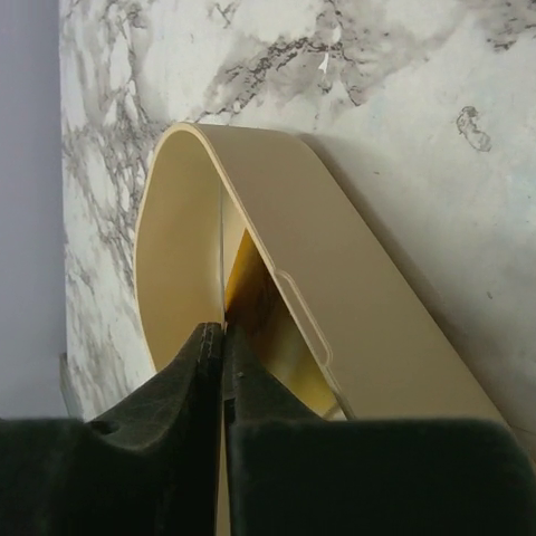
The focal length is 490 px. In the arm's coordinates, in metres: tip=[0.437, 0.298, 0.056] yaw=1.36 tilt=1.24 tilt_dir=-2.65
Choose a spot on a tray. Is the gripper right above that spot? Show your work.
Tray: pixel (346, 303)
Where the gripper would land: (294, 324)
Offset right in the image ≈ 0.046 m
Offset up in the image ≈ 0.013 m
Image right, in the arm's axes = (cos(yaw), sin(yaw)) = (cos(1.36), sin(1.36)) = (0.209, 0.978)
Image up, in the arm's axes = (-sin(yaw), cos(yaw)) = (-0.978, 0.209)
Move = offset right × image right + offset up × image up = 0.046 × (0.209, 0.978) + 0.013 × (-0.978, 0.209) = (-0.003, 0.048) m
New position = tip + move = (0.437, 0.298) + (-0.003, 0.048) = (0.434, 0.346) m
Length of the move = √((-0.003)² + 0.048²) = 0.048 m
Lined up (within 0.02 m)? 0.048 ≥ 0.02, so no
